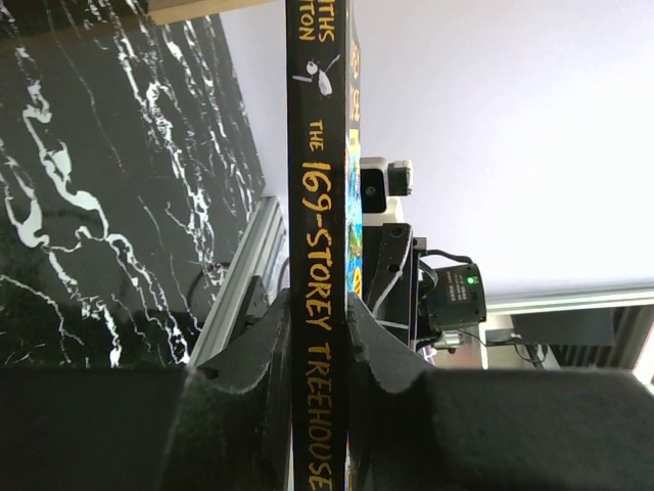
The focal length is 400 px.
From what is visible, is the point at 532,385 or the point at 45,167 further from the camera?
the point at 45,167

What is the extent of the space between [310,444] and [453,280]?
26.8 centimetres

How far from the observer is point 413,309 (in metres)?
0.29

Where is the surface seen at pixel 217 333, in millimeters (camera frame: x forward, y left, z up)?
(426, 119, -91)

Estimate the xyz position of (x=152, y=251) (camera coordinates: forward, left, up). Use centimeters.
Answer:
(32.5, 14.4, -0.1)

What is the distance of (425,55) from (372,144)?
15.2 centimetres

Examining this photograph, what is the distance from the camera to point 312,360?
11.5cm

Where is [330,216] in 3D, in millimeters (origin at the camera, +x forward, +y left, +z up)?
(109, -1, 9)

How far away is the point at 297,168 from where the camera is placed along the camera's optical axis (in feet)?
0.35

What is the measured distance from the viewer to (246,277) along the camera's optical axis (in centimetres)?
52.4

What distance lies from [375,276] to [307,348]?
15.6 centimetres

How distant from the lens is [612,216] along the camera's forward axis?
712 millimetres

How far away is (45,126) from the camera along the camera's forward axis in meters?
0.23

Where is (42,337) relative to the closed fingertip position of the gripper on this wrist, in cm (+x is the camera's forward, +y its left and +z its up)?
(6.3, 15.3, -2.8)

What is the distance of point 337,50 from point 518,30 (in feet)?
1.89

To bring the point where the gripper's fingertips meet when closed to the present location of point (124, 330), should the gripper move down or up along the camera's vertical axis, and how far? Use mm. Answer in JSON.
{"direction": "down", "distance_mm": 38}

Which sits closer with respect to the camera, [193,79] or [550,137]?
[193,79]

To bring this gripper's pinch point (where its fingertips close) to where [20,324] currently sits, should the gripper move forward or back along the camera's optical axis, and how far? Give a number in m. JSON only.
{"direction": "forward", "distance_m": 0.052}

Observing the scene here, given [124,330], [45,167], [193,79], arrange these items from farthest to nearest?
1. [193,79]
2. [124,330]
3. [45,167]

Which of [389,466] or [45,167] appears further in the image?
[45,167]

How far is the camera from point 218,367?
0.252 feet

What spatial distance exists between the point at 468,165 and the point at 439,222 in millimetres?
120

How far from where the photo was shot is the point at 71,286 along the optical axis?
0.773 ft

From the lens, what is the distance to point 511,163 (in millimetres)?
663

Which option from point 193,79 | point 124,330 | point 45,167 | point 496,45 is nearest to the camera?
point 45,167

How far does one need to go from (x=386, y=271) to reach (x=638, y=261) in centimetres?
75.3

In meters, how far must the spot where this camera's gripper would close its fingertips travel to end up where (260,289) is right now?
0.41
